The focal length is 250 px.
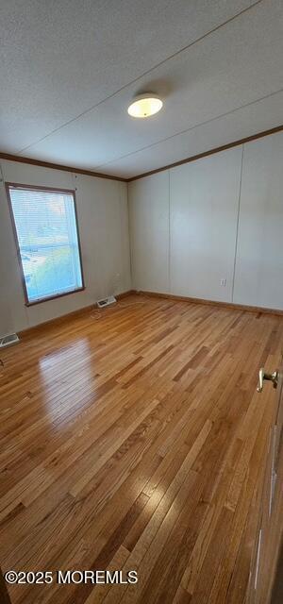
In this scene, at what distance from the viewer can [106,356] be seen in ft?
8.79

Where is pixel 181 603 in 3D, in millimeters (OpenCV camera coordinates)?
(147, 1104, 899)

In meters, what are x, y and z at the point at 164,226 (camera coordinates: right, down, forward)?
(0.42, -1.38, 4.46)

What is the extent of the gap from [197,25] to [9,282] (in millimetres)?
2908

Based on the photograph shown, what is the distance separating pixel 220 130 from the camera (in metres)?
3.05

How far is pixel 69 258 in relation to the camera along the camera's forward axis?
3.81m

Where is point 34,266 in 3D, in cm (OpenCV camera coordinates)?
(-145, -48, 332)

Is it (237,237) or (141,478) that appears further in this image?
(237,237)

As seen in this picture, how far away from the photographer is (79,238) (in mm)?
3885

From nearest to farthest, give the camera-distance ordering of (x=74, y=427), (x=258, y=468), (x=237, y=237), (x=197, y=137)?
(x=258, y=468) → (x=74, y=427) → (x=197, y=137) → (x=237, y=237)

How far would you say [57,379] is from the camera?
2307 mm

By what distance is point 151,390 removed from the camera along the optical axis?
6.82 ft

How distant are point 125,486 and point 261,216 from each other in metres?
3.60

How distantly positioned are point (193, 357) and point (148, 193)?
324cm

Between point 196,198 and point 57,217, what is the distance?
2.21m

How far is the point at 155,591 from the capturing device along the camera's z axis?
93 cm

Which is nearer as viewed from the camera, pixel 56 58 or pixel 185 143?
pixel 56 58

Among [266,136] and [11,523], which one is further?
[266,136]

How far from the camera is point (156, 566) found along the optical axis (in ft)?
3.27

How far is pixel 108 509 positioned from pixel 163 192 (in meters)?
4.32

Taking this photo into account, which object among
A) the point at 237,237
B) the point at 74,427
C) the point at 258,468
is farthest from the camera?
the point at 237,237

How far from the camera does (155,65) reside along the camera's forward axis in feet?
5.84

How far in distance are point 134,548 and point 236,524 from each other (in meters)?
0.47
